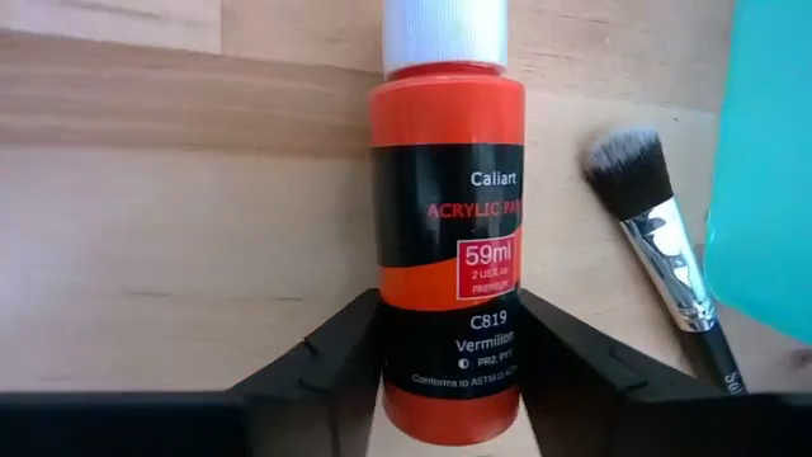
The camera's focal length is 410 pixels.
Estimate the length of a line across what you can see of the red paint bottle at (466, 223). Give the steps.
Real span ≈ 3.0 cm
Endpoints: (376, 223), (520, 223)
Span in the image = 520 - 376 = 144 px
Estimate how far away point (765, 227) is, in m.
0.122
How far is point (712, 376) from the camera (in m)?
0.140
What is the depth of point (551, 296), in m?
0.121
